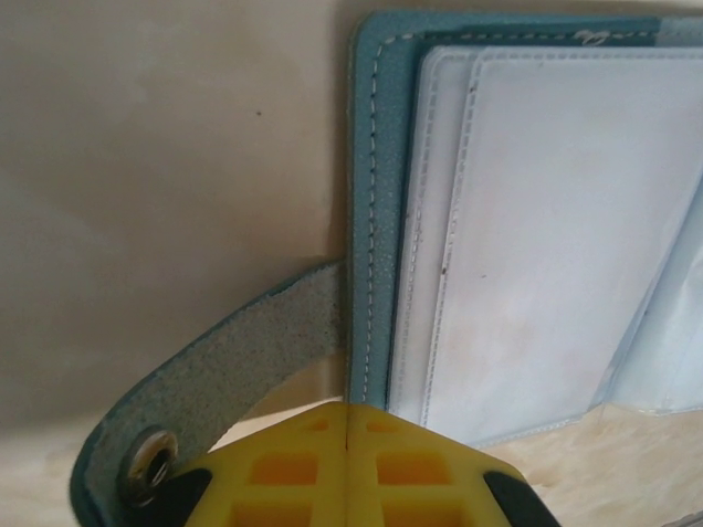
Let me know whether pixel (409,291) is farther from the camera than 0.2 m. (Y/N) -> N
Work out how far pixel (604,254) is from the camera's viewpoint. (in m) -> approximately 0.094 m
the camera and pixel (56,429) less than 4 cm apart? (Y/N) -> N
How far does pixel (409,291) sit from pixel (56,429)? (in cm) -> approximately 7.3 cm
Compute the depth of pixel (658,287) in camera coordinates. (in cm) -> approximately 10.6 cm
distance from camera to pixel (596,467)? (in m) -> approximately 0.165 m
